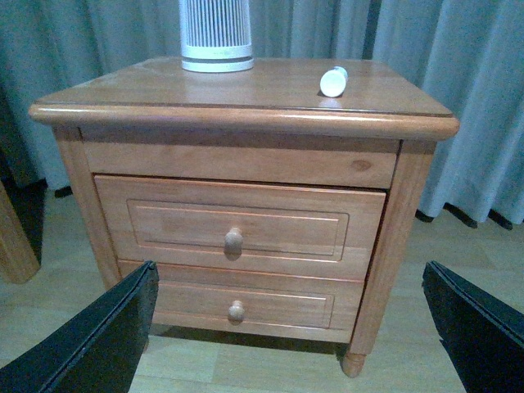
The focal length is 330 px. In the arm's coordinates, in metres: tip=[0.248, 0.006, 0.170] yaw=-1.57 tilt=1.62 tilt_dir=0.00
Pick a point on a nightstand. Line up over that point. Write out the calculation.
Nightstand: pixel (246, 115)
Where the gripper would land: below the picture
Error right in the picture ≈ -0.026 m
Error up in the picture ≈ 0.269 m
Picture right, in the arm's axes = (cos(yaw), sin(yaw)) = (cos(-1.57), sin(-1.57)) = (0.001, -1.000)
Picture up, in the arm's axes = (-sin(yaw), cos(yaw)) = (1.000, 0.001)
Move = error right × picture right + error up × picture up = -0.026 × (0.001, -1.000) + 0.269 × (1.000, 0.001) = (0.269, 0.026) m
New position = tip + move = (0.248, 0.006) + (0.269, 0.026) = (0.517, 0.032) m
Distance to move = √(0.269² + 0.026²) = 0.270 m
Lined up before the move (within 0.02 m)? 0.270 ≥ 0.02, so no
